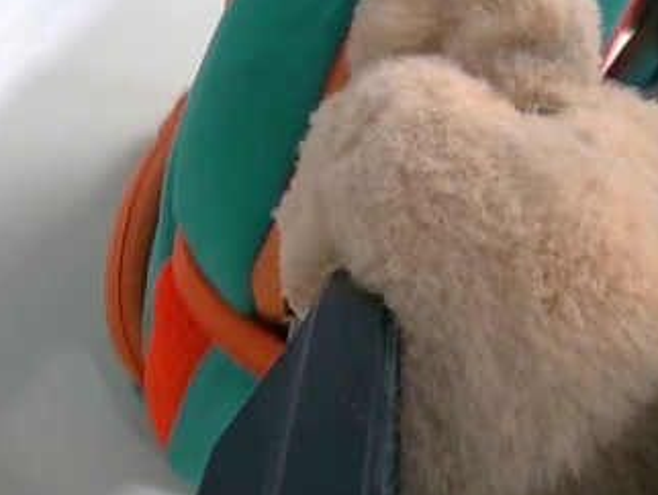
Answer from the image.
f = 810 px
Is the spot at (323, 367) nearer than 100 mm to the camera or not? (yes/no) yes
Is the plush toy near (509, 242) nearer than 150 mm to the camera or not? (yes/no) yes
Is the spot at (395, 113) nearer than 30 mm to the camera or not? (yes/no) no
